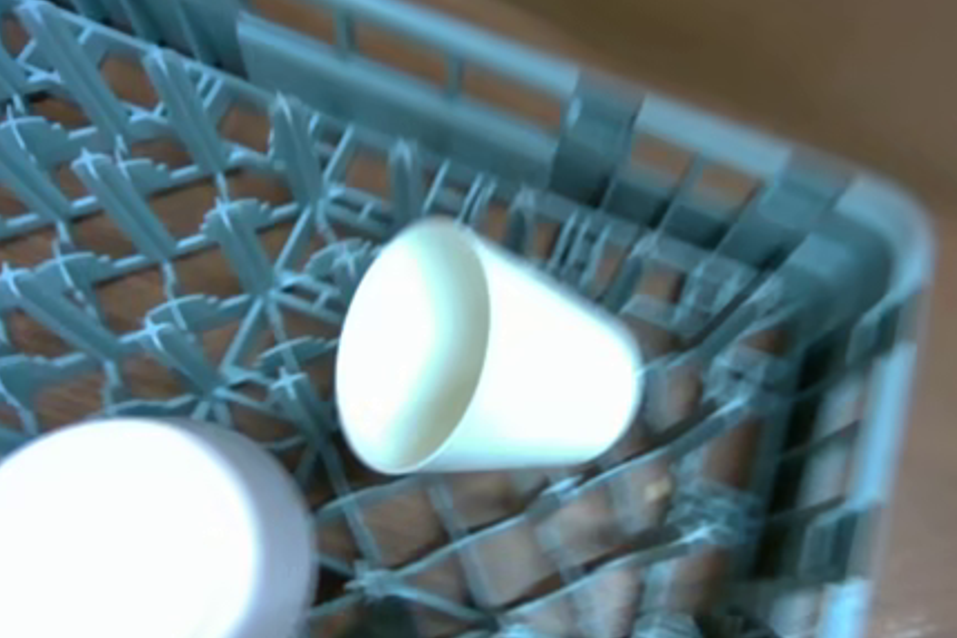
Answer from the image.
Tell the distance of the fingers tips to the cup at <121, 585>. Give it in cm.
About 19.6 cm.
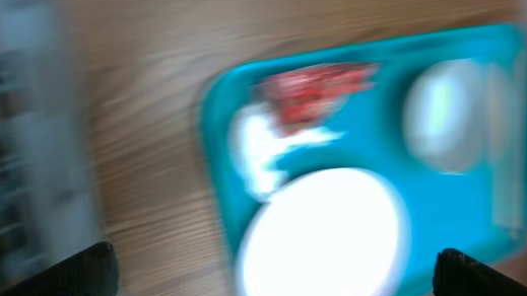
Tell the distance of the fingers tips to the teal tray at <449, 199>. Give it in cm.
About 38.4 cm.
